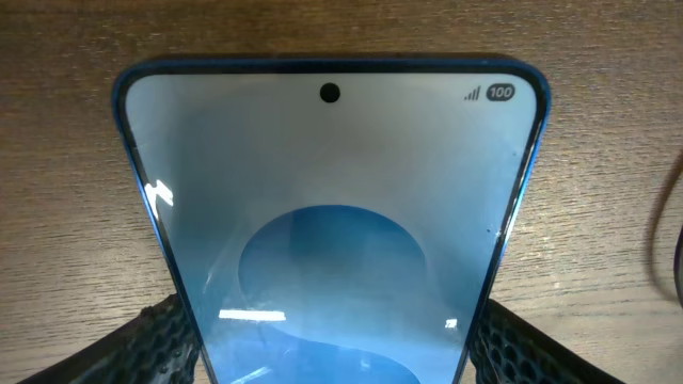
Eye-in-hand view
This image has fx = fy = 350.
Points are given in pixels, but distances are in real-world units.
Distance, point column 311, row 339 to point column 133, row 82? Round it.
approx. 7 centimeters
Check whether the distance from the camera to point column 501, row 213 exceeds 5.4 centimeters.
yes
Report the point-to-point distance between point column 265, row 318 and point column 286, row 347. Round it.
approx. 1 centimeter
